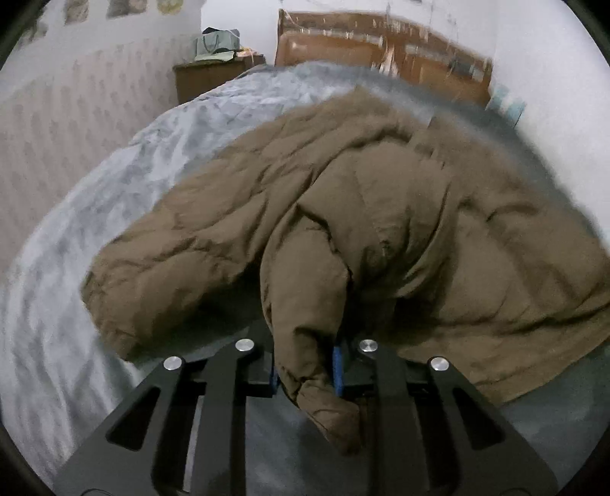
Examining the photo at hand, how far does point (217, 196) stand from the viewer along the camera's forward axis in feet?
0.581

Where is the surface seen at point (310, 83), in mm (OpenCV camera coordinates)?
(29, -735, 869)

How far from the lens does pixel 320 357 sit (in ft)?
0.285

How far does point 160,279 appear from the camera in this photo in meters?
0.138

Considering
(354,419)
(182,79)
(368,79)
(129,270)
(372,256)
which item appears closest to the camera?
(354,419)

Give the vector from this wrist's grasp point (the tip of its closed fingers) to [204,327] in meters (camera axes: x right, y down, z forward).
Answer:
(-0.077, 0.027, 0.035)

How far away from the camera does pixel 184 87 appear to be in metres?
1.450

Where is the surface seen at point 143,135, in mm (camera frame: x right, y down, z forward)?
(-357, -251, 391)

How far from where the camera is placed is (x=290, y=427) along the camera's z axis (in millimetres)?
121

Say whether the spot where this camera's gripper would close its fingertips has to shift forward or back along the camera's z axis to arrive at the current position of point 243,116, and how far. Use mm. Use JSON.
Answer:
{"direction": "forward", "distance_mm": 324}

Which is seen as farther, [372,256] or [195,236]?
[195,236]

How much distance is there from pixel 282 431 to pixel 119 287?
0.153 m

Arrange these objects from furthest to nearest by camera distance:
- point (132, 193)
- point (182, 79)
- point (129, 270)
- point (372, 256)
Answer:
1. point (182, 79)
2. point (132, 193)
3. point (129, 270)
4. point (372, 256)

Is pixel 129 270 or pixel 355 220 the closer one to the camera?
pixel 355 220

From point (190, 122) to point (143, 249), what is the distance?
0.419m

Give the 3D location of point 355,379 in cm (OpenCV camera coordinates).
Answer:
(1.7, 4.4, 6.9)

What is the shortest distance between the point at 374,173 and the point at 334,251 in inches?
2.14

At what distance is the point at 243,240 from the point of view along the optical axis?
0.484ft

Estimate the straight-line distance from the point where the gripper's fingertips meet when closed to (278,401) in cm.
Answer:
7.0

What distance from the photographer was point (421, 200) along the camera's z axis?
0.388 feet

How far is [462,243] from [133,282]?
0.231m

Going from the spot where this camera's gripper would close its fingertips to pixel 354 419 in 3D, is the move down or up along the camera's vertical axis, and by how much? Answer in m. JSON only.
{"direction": "down", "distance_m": 0.029}

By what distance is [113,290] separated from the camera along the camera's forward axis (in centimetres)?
13.3

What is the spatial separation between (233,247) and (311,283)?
70mm

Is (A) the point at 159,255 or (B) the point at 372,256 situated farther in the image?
(A) the point at 159,255

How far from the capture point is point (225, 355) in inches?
2.92

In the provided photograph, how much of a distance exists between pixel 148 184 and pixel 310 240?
0.276 metres
